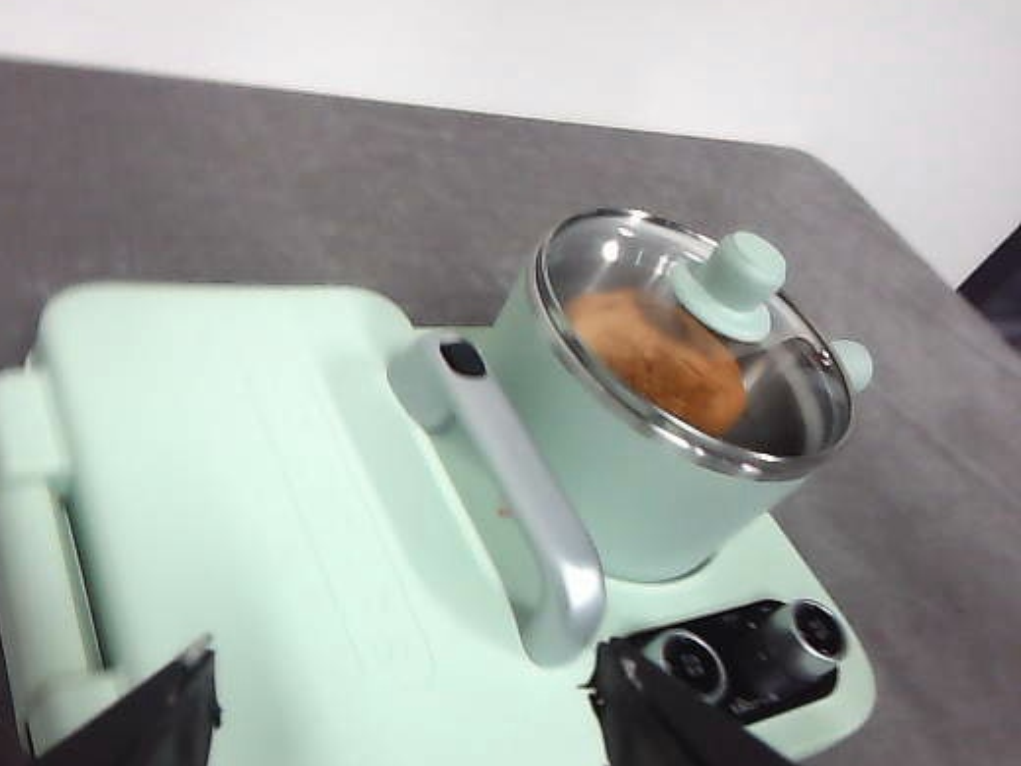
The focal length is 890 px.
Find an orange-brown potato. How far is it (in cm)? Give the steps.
Pixel: (658, 358)
Edge pixels: (584, 294), (741, 415)
Size in pixels = sqrt((741 - 584)**2 + (415 - 294)**2) = 198 px
Real size ~ 9.0 cm
Depth = focal length * real size / size in pixels = 890 * 9.0 / 198 = 40.5 cm
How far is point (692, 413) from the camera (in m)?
0.398
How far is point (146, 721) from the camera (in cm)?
9.7
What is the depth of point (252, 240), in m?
0.553
